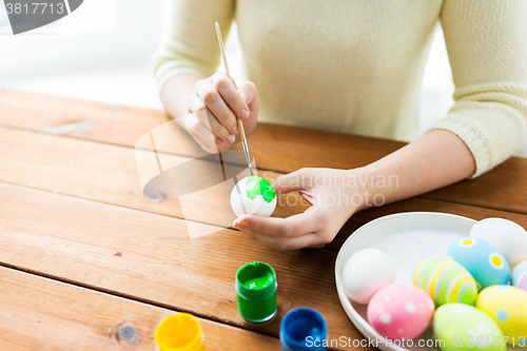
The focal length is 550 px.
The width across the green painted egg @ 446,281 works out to 39 millimetres.
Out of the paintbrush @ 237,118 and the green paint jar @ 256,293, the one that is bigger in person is the paintbrush.
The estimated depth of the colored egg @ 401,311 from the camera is 433 millimetres.
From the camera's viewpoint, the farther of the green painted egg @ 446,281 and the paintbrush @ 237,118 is the paintbrush.
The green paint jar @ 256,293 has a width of 33 millimetres.
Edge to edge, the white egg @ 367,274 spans 48 millimetres.
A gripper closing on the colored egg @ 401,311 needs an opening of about 42 millimetres.
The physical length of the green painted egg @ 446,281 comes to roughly 56 millimetres.
